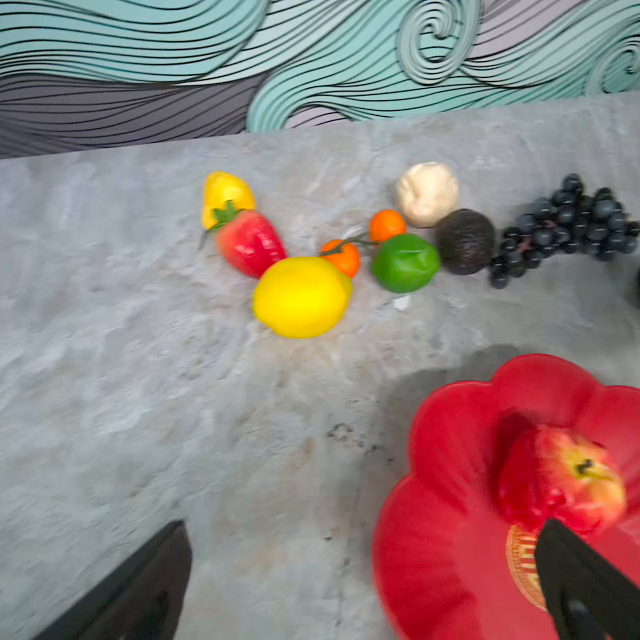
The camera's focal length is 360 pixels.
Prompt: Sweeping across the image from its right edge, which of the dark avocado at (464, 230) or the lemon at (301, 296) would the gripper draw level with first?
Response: the dark avocado

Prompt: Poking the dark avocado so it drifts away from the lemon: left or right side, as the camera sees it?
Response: left

